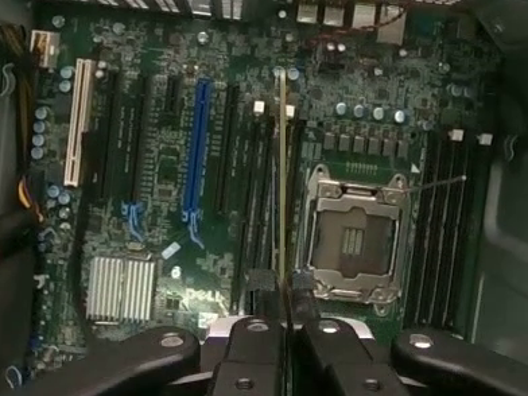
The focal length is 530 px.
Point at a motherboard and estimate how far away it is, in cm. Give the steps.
Location: (191, 138)
Edge pixels: (42, 187), (479, 185)
Span in the image = sqrt((479 - 42)**2 + (187 - 185)**2) = 437 px
Physical span ~ 30.6 cm
Distance = focal length * physical span / span in the image = 530 * 30.6 / 437 = 37.1 cm
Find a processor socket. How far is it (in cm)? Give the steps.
Location: (357, 222)
Edge pixels: (351, 300), (358, 185)
Span in the image = sqrt((358 - 351)**2 + (300 - 185)**2) = 115 px
Physical span ~ 8.2 cm
Distance = focal length * physical span / span in the image = 530 * 8.2 / 115 = 37.8 cm
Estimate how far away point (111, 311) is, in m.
0.367
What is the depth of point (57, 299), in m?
0.372
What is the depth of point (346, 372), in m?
0.089
